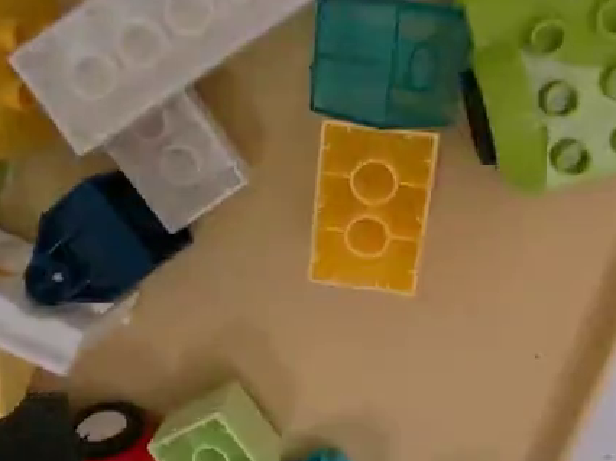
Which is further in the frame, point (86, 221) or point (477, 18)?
point (86, 221)

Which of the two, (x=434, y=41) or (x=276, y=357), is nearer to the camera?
(x=434, y=41)

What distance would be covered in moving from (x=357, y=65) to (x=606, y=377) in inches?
5.16

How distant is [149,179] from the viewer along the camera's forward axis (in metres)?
0.18

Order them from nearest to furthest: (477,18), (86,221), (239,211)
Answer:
(477,18) → (86,221) → (239,211)

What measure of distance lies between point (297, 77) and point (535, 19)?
0.07m

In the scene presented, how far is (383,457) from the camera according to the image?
214 millimetres

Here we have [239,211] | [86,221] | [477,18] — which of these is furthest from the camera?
[239,211]

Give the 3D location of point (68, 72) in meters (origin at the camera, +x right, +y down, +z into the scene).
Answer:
(-0.066, -0.044, 0.160)

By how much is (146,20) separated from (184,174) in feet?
0.15

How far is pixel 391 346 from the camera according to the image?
19.8 cm

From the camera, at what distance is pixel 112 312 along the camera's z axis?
0.628 feet

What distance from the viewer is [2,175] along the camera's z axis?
201mm

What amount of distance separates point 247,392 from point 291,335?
3.0cm

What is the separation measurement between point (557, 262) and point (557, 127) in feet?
0.17

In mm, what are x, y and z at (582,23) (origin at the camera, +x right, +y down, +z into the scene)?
(67, -51, 131)

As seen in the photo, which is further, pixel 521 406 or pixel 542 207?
pixel 521 406

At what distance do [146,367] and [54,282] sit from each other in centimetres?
6.1

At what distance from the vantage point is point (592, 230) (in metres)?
0.17

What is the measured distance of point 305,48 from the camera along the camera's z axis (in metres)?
0.17

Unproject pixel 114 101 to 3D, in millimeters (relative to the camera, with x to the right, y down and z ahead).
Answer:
(-54, -36, 162)

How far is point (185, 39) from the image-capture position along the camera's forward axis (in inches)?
6.12

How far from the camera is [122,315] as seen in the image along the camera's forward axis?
203 millimetres
